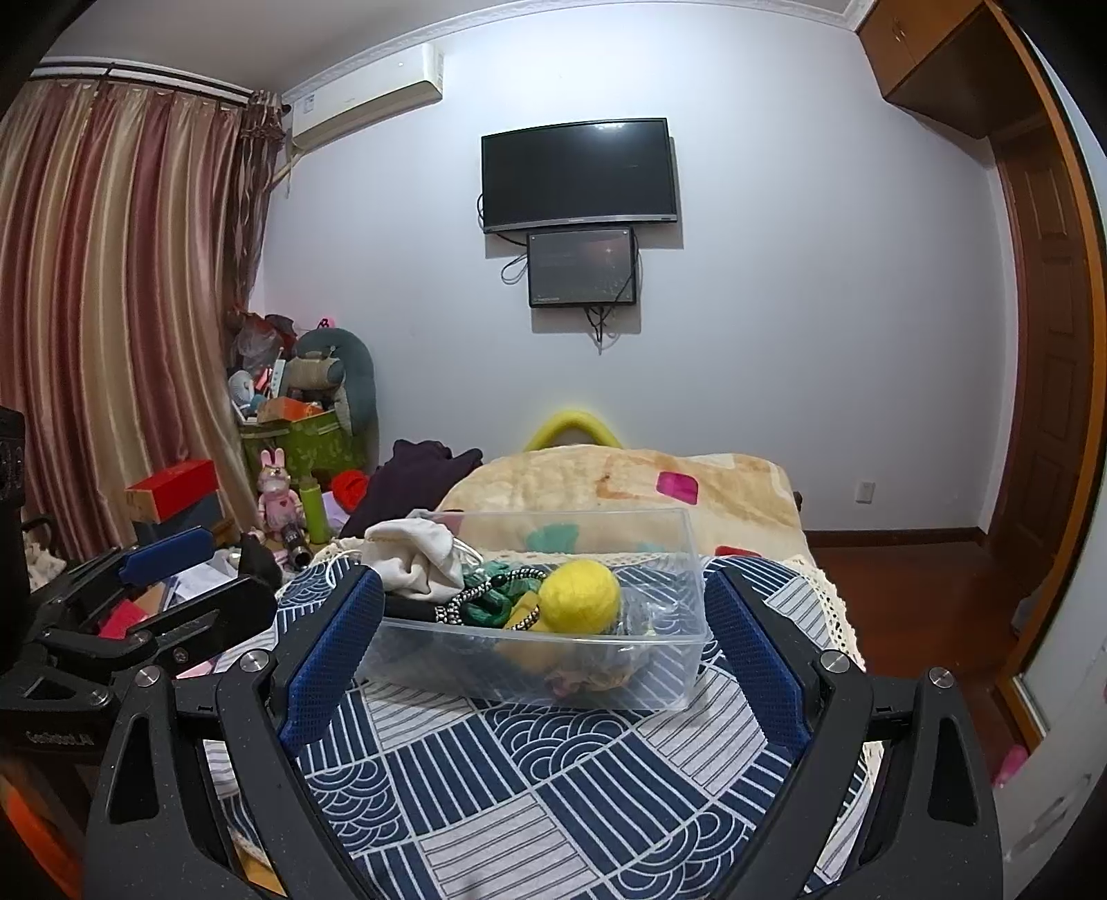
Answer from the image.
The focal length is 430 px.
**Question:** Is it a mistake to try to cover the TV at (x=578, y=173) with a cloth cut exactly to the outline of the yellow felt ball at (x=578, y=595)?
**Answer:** yes

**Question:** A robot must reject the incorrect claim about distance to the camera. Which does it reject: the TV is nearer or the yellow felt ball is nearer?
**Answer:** the TV is nearer

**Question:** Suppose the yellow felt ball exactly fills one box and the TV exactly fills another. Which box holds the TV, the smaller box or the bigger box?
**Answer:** the bigger box

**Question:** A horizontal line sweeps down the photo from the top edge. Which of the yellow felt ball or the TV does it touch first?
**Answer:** the TV

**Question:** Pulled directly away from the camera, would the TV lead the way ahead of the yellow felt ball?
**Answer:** yes

